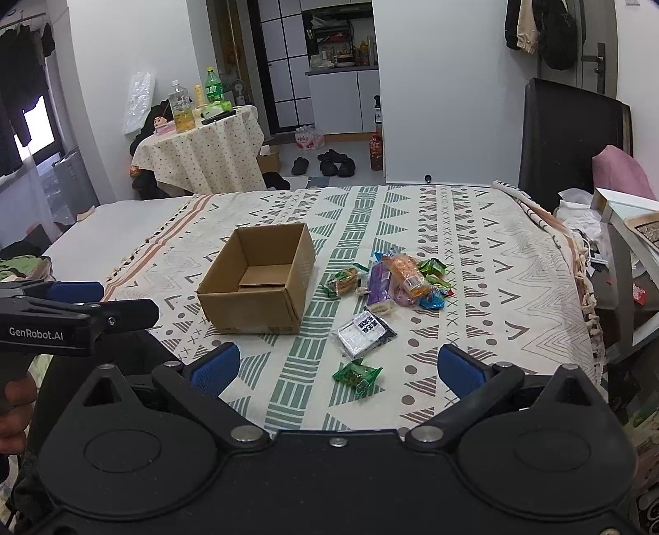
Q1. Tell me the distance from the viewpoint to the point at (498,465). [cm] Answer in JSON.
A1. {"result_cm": 4.2}

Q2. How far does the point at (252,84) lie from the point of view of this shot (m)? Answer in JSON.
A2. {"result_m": 3.045}

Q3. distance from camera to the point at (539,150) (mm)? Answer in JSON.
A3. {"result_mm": 680}

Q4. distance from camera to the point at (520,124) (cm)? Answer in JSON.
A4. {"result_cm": 140.0}

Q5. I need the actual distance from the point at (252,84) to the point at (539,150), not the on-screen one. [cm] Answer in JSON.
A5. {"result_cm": 339.2}

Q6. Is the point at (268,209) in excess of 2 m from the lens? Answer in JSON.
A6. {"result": false}

